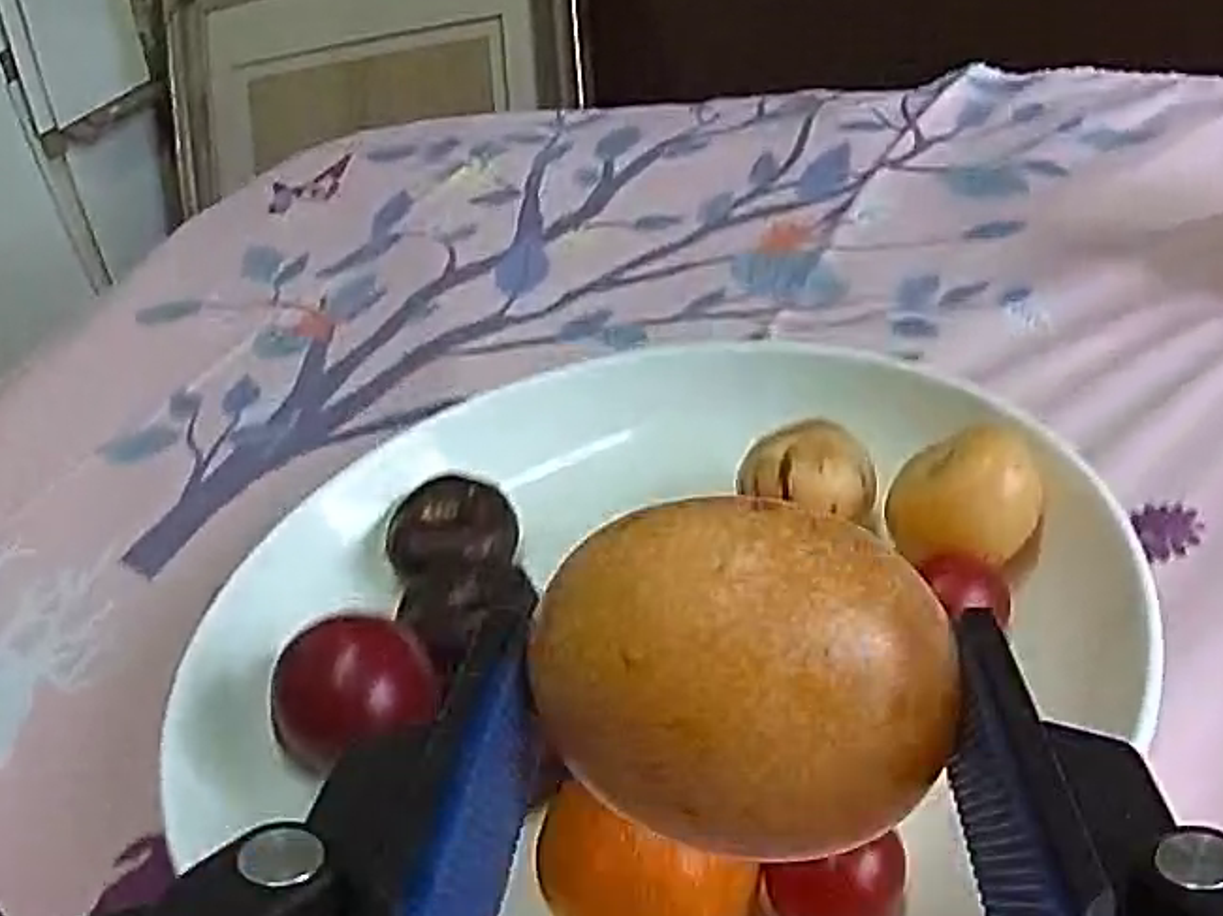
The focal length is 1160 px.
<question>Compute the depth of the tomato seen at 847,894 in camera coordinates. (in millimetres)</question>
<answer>214 millimeters.</answer>
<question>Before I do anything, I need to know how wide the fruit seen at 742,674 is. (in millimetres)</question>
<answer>42 millimeters.</answer>
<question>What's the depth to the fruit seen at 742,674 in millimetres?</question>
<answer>99 millimeters.</answer>
